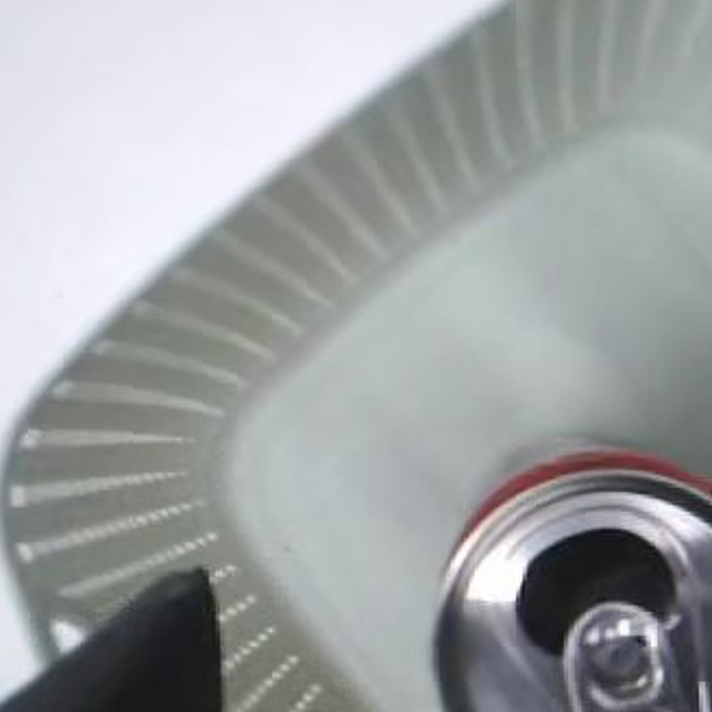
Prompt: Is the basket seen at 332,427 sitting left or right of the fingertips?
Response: left

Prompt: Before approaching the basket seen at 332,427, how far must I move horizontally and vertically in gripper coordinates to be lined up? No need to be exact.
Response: left: 4 centimetres; down: 5 centimetres

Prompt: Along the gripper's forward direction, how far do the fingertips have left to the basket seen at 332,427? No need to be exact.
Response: 17 centimetres

